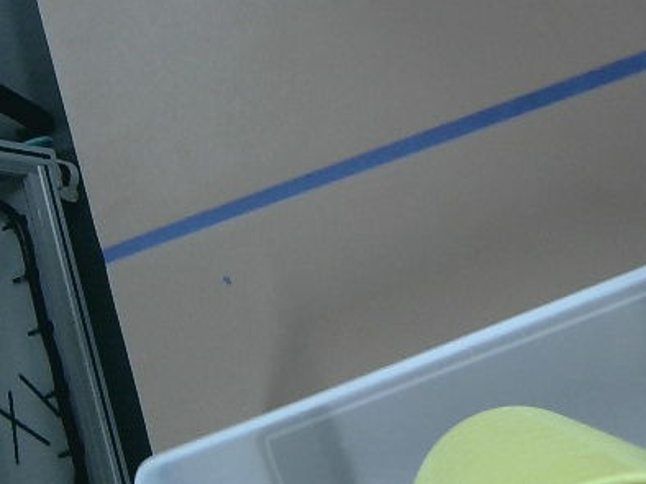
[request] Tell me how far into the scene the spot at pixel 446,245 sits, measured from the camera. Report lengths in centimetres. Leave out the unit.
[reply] 41.2
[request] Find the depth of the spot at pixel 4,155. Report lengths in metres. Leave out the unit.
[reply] 1.308
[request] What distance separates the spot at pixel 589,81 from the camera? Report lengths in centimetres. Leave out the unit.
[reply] 38.6
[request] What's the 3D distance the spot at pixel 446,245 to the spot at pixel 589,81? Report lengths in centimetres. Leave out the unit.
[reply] 11.4
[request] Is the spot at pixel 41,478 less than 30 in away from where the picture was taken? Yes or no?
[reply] No.
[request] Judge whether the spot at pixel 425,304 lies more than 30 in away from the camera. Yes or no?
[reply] No.
